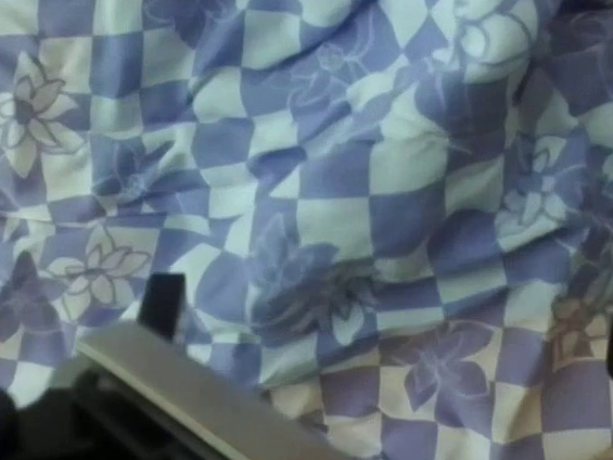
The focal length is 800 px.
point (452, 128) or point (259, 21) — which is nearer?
point (452, 128)

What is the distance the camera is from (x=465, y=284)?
17.7cm

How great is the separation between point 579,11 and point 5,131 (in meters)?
0.139

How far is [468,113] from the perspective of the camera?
153 mm

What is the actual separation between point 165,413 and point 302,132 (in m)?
0.092

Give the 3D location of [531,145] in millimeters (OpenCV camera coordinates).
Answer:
(47, -18, 171)

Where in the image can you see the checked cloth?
[379,143]

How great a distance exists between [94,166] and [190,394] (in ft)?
0.369

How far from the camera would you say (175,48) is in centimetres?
19.2

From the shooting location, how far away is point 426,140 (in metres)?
0.157

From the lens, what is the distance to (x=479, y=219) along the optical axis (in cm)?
17.3

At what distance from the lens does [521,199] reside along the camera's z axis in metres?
0.172

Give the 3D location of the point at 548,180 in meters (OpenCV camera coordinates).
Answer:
(0.050, -0.010, 0.168)

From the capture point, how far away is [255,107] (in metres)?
0.189

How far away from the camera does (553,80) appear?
0.556 feet

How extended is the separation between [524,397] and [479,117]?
0.218 feet

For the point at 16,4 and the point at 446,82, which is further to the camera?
the point at 16,4
